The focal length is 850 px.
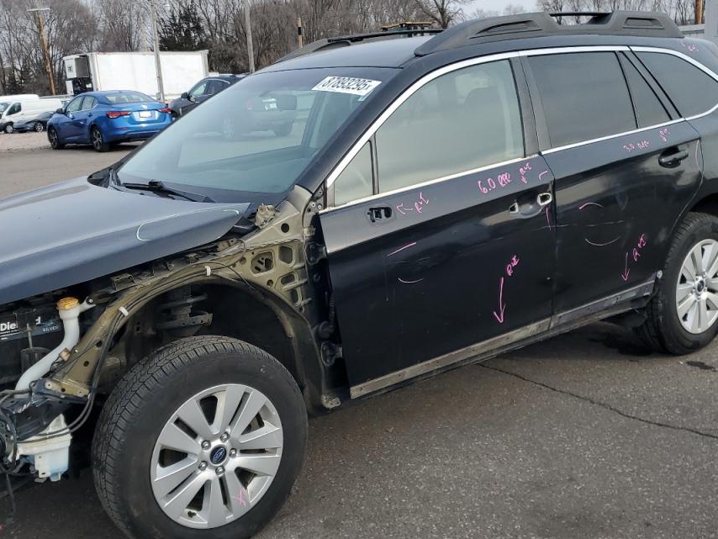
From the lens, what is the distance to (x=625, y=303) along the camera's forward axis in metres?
4.53

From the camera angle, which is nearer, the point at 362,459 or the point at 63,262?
the point at 63,262

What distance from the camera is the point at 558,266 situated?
4.09 meters

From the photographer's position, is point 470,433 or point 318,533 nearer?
point 318,533

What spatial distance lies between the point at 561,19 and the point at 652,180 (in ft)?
4.20

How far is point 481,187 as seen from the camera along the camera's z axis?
376 cm

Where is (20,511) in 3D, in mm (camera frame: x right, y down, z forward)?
(-1421, 1017, 3473)

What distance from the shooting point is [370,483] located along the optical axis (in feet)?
11.9

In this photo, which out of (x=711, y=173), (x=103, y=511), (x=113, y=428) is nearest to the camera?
(x=113, y=428)

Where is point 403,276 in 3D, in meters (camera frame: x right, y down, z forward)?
(0.18, 0.03, 3.48)

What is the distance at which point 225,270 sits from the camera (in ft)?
10.2

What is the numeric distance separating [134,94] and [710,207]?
772 inches

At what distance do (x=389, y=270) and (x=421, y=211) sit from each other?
295mm

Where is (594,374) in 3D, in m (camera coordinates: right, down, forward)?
(1.30, 0.58, 4.82)

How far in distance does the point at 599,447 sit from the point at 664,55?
90.1 inches

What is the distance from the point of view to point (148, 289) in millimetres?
2967

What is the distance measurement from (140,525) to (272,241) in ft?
3.70

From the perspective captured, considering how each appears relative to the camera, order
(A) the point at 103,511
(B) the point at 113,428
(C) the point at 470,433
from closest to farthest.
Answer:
(B) the point at 113,428
(A) the point at 103,511
(C) the point at 470,433

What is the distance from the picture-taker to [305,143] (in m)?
3.68

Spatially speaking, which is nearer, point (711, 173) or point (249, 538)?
point (249, 538)

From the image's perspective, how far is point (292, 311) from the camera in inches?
130

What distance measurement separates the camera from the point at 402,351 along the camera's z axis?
3551 mm

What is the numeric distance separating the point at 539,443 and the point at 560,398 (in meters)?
0.58
